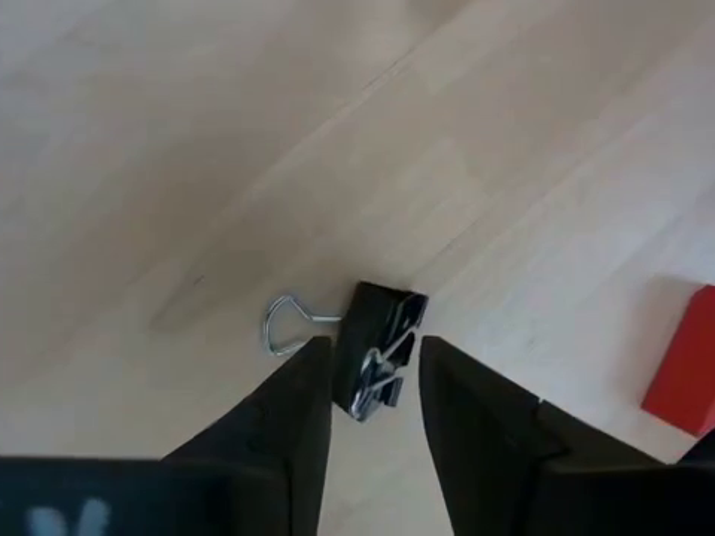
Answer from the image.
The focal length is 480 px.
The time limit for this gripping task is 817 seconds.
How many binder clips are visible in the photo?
There is one binder clip visible in the photo.
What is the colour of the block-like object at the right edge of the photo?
The block-like object at the right edge is red.
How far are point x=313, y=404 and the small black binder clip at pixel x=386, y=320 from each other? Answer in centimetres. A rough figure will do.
6
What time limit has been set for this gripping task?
The time limit set for this gripping task is 817 seconds.
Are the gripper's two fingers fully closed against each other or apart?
The gripper's two fingers are apart.
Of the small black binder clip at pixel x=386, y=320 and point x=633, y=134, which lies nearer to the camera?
small black binder clip at pixel x=386, y=320
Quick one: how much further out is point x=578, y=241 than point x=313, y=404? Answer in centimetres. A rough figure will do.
9
